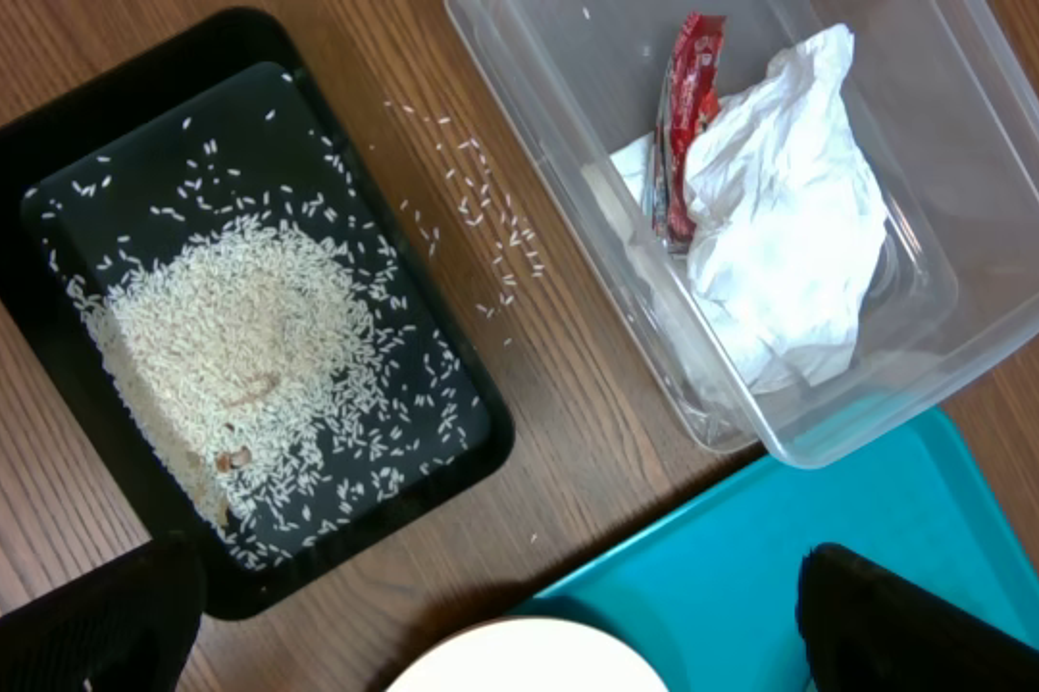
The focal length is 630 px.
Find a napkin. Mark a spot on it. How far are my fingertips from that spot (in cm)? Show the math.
Where the fingertips would meet: pixel (498, 569), depth ≈ 9.5 cm
Napkin: pixel (791, 229), depth ≈ 32.7 cm
Ahead = object depth - fingertip depth = 32.7 - 9.5 = 23.2 cm
Right of the fingertips ≈ 15.2 cm
Down from the fingertips ≈ -9.6 cm
Total distance = sqrt(ahead^2 + right^2 + down^2) = sqrt(23.2^2 + 15.2^2 + (-9.6)^2) = 29.4 cm
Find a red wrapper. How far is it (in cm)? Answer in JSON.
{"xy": [685, 116], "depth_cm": 34.1}
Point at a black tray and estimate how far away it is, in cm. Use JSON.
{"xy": [2, 173], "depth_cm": 31.8}
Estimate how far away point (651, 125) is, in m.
0.359
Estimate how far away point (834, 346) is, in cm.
33.6
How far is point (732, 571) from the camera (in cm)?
37.3
